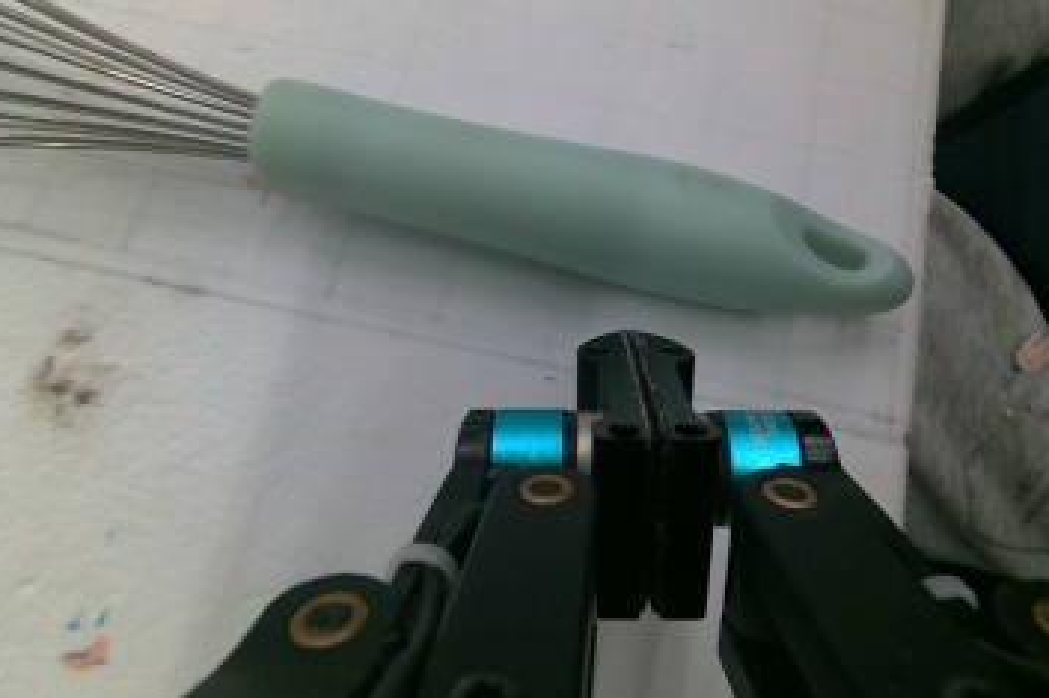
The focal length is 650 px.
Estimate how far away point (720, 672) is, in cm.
11.6
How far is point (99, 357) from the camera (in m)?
0.132
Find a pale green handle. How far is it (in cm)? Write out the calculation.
Pixel: (676, 230)
Edge pixels: (250, 136), (911, 283)
Size in pixels = sqrt((911 - 250)^2 + (283 - 136)^2) = 677 px
Actual size ≈ 12.6 cm
Distance = focal length * actual size / size in pixels = 650 * 12.6 / 677 = 12.1 cm
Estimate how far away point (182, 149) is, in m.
0.145
